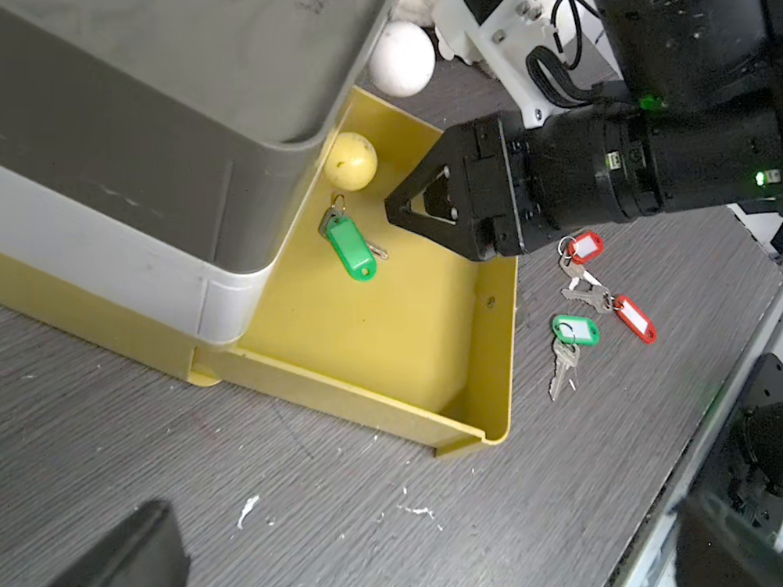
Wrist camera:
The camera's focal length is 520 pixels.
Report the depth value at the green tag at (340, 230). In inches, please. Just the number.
14.4
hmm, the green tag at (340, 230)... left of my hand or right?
left
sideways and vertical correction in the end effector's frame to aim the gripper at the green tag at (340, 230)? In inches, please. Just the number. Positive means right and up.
(-2.2, -2.9)
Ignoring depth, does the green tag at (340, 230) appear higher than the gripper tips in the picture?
yes
